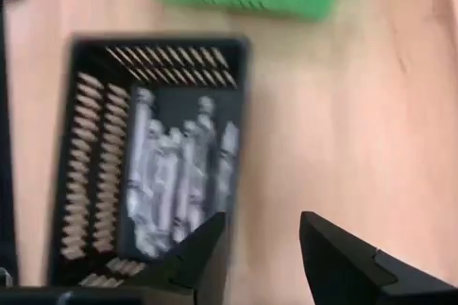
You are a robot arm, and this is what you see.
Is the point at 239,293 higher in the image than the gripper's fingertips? No.
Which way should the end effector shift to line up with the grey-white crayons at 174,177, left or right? Left.
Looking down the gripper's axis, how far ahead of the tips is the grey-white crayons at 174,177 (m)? Roughly 0.099 metres.
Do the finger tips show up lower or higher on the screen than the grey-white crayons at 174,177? Lower.
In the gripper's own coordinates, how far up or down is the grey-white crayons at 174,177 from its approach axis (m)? 0.023 metres down.
